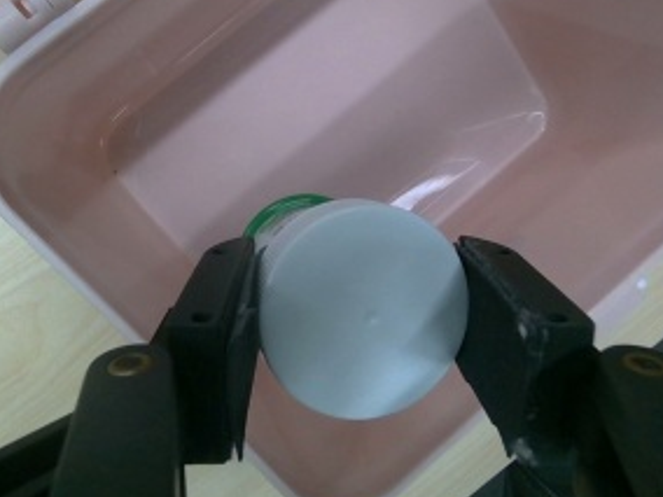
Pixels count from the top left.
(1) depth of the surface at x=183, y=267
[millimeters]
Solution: 233 mm
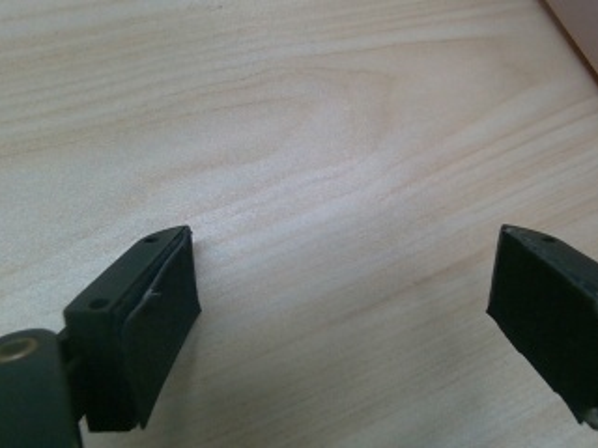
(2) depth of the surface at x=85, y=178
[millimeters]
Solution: 106 mm
